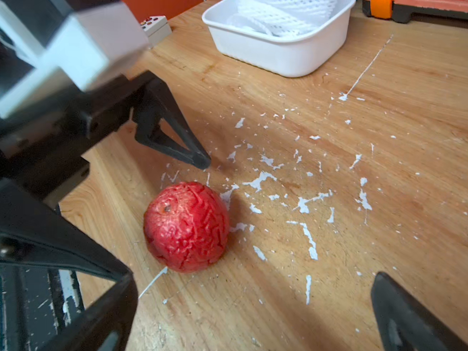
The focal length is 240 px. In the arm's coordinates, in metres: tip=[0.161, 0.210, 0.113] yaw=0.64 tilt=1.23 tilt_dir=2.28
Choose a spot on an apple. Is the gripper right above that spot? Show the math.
Apple: at (187, 225)
Going straight down, the gripper lands at: (284, 334)
Gap right in the picture: about -0.061 m
Gap up in the picture: about 0.053 m
Picture right, in the arm's axes = (cos(yaw), sin(yaw)) = (cos(0.64), sin(0.64)) = (0.802, 0.597)
Picture up, in the arm's axes = (-sin(yaw), cos(yaw)) = (-0.597, 0.802)
Move = gap right * picture right + gap up * picture up = -0.061 * (0.802, 0.597) + 0.053 * (-0.597, 0.802) = (-0.081, 0.006) m
Target = tip + move = (0.161, 0.210) + (-0.081, 0.006) = (0.080, 0.216) m
Distance to move = sqrt((-0.081)^2 + 0.006^2) = 0.081 m
Lined up (within 0.02 m)? 0.081 >= 0.02, so no
